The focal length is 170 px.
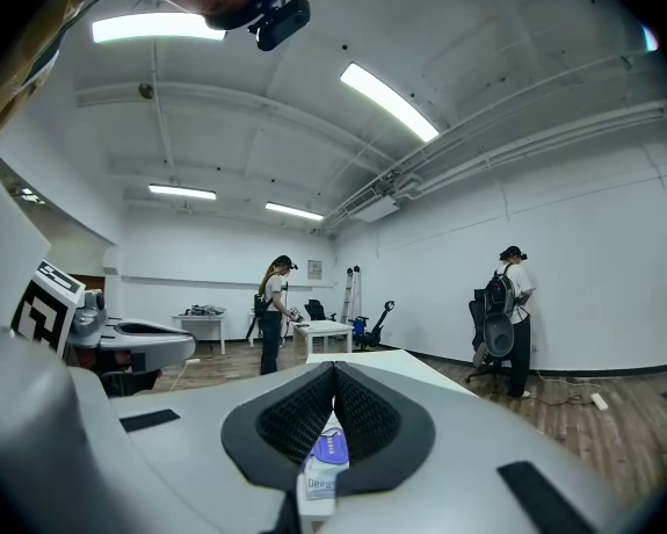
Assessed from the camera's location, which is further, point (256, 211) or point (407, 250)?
point (256, 211)

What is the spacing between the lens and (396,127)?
2146mm

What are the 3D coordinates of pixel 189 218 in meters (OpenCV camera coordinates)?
(-3.355, -1.145, 3.345)

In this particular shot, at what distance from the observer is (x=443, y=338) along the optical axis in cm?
240.3

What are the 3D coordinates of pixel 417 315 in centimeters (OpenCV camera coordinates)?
(149.7, 85.9, 288.2)

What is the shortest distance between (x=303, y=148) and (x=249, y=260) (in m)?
2.80

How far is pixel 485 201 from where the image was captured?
2040 millimetres

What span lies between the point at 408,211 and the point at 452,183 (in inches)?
39.32

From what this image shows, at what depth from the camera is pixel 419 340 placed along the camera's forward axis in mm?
2770

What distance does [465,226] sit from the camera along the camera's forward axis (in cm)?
230.8

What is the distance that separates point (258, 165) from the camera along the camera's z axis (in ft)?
9.08

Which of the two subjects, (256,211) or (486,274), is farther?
(256,211)

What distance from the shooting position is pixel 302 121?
6.859ft

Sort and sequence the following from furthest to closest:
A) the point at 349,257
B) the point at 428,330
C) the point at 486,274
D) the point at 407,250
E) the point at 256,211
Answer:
the point at 349,257, the point at 256,211, the point at 407,250, the point at 428,330, the point at 486,274

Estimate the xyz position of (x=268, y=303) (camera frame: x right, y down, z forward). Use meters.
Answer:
(-0.727, 0.407, 1.860)

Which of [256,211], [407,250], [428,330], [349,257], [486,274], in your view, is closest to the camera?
[486,274]

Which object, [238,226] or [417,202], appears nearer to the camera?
[417,202]

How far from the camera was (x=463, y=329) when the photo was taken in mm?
2166

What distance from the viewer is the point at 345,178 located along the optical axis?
128.36 inches

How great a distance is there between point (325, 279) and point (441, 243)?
3280 mm

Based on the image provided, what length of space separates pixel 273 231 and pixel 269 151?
2223 mm

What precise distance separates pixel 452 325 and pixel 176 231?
18.866 ft

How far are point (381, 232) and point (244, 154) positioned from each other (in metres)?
3.15
